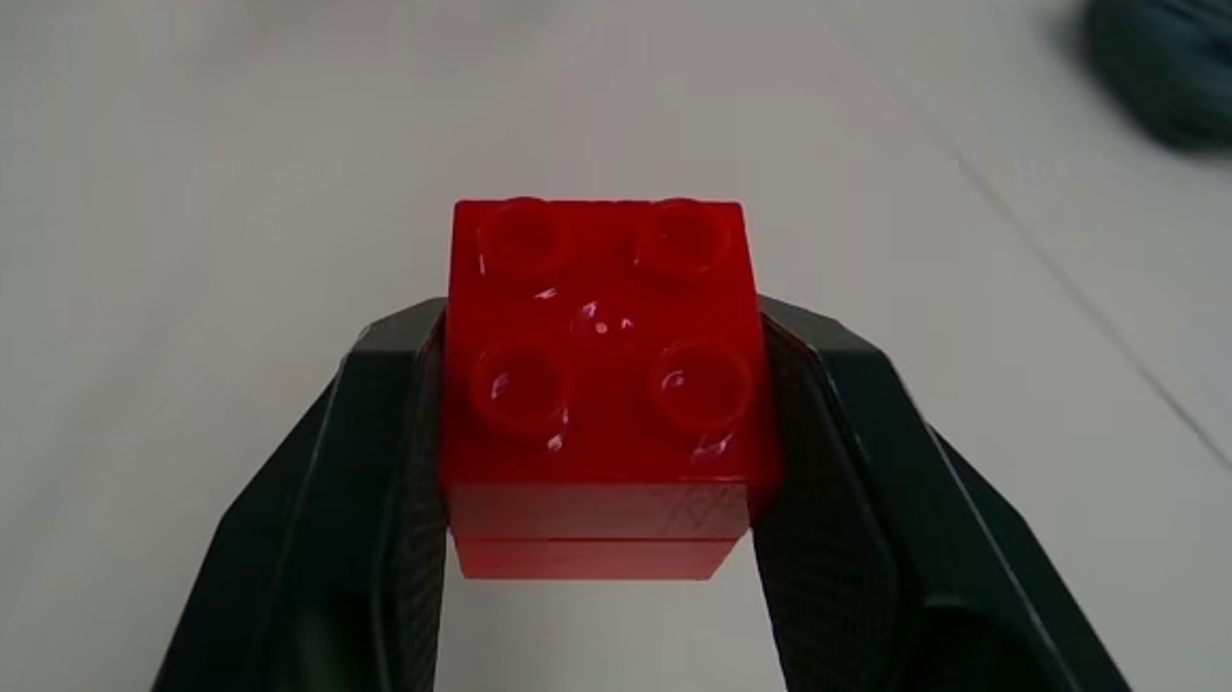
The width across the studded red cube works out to 0.03 m.
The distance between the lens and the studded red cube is 0.08 m.
